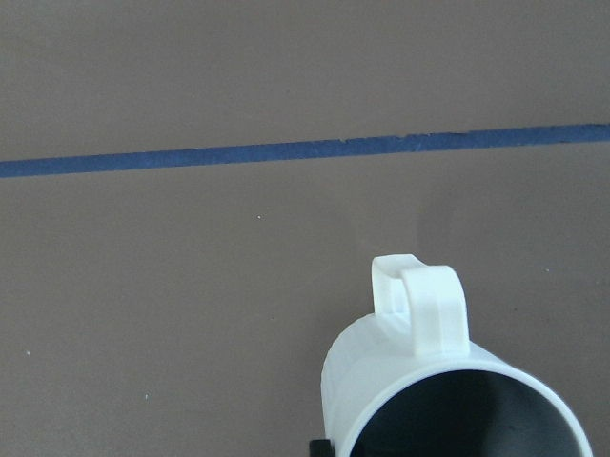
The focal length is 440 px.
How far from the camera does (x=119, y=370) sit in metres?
0.269

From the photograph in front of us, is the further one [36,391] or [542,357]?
[36,391]

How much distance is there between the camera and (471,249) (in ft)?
0.820

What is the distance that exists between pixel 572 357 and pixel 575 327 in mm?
17

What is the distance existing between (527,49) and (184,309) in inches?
9.62

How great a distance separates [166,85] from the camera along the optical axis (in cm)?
25.8

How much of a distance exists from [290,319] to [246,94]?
5.23 inches

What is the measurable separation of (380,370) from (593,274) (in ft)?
0.512

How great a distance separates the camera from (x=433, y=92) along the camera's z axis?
0.812 ft

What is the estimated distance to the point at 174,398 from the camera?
26.7 centimetres

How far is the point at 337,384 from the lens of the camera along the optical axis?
0.612ft

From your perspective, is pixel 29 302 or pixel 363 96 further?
pixel 29 302

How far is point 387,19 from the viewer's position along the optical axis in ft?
0.812

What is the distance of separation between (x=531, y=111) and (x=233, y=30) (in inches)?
6.83

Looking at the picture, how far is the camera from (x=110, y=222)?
0.869ft

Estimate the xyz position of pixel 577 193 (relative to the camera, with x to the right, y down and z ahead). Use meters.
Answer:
(0.150, -0.021, 0.244)

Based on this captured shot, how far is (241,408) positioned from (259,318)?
56 mm

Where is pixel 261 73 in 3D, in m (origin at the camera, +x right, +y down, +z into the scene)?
(-0.025, -0.090, 0.254)

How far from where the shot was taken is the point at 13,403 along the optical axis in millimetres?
275

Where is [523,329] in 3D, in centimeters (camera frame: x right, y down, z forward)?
(12.3, 5.6, 25.0)
